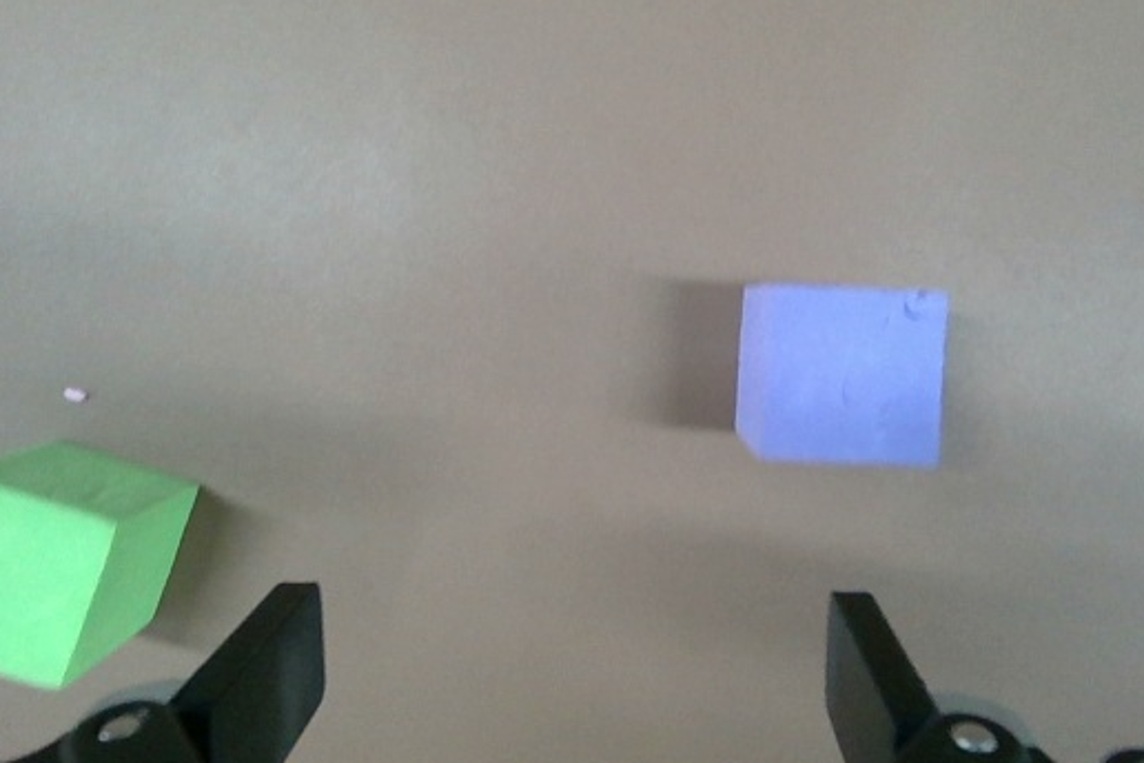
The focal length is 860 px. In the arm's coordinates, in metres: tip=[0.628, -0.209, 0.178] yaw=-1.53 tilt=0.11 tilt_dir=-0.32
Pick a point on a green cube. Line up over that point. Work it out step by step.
Green cube: at (54, 557)
Where the gripper would land: (588, 470)
Offset right in the picture ≈ -0.178 m
Offset up in the picture ≈ -0.016 m
Picture right, in the arm's axes = (cos(yaw), sin(yaw)) = (cos(-1.53), sin(-1.53)) = (0.041, -0.999)
Picture up, in the arm's axes = (-sin(yaw), cos(yaw)) = (0.999, 0.041)
Move = offset right × picture right + offset up × picture up = -0.178 × (0.041, -0.999) + (-0.016) × (0.999, 0.041) = (-0.023, 0.177) m
Target = tip + move = (0.628, -0.209) + (-0.023, 0.177) = (0.605, -0.032) m
Length of the move = √((-0.023)² + 0.177²) = 0.178 m
Lined up before the move (within 0.02 m)? 0.178 ≥ 0.02, so no
